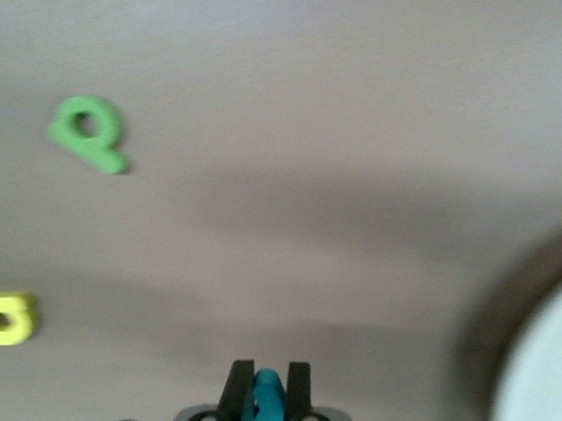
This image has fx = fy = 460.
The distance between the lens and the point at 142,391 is 23.3 cm.
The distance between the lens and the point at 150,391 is 23.3 cm.
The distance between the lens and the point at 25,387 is 23.3 cm.
